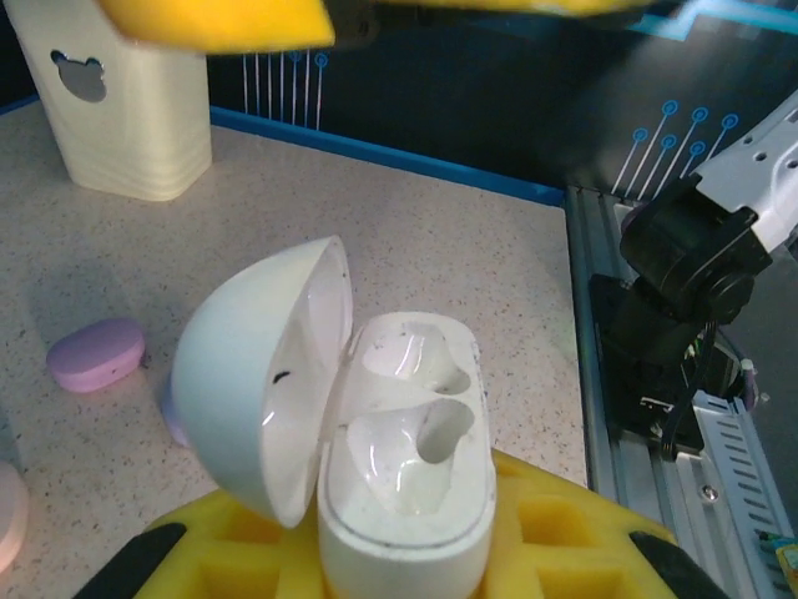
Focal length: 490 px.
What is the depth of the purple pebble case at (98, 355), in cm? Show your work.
True size ≈ 4.4 cm
Edge pixels: (84, 327), (112, 383)
Apparent size = √((112 - 84)² + (383 - 327)²) = 63 px
Distance = focal length × true size / apparent size = 490 × 4.4 / 63 = 34.2 cm
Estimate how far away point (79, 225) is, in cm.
45.4
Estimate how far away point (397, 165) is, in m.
0.662
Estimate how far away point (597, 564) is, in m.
0.054
